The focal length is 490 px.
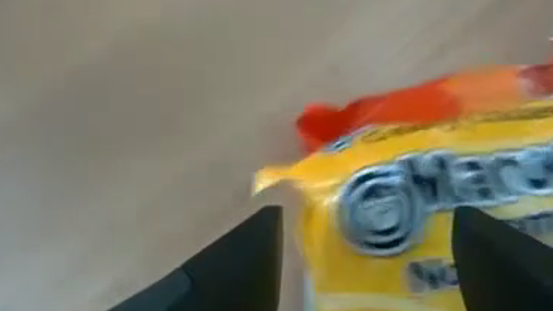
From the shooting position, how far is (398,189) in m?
0.117

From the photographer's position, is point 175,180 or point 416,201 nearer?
point 416,201

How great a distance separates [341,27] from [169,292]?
0.123m

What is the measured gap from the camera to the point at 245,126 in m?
0.163

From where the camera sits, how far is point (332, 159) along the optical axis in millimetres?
124

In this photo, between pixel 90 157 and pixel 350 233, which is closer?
pixel 350 233

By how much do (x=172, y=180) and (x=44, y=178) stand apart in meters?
0.037

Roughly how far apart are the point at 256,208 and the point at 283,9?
2.65 inches

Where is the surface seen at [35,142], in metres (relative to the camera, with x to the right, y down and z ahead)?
(-0.071, -0.004, 0.151)

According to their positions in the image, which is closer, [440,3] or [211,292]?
[211,292]

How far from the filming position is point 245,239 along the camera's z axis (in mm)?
87

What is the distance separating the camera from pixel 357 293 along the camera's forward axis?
0.388 feet

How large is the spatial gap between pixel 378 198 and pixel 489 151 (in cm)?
3.3

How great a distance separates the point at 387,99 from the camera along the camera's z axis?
0.509ft

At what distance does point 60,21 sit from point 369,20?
9.9 centimetres

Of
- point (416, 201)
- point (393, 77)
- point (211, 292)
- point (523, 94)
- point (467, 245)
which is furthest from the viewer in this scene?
point (393, 77)

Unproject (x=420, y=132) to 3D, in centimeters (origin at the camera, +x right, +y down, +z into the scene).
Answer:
(3.8, -0.6, 12.5)

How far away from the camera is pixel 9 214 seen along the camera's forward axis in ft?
0.496

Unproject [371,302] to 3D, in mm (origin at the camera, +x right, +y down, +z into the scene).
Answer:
(24, 36, 118)

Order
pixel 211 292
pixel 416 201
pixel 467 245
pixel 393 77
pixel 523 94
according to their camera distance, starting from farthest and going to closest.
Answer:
pixel 393 77, pixel 523 94, pixel 416 201, pixel 467 245, pixel 211 292

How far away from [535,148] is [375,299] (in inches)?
2.27

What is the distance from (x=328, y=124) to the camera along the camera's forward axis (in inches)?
5.97

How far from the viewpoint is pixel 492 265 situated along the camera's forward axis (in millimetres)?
83
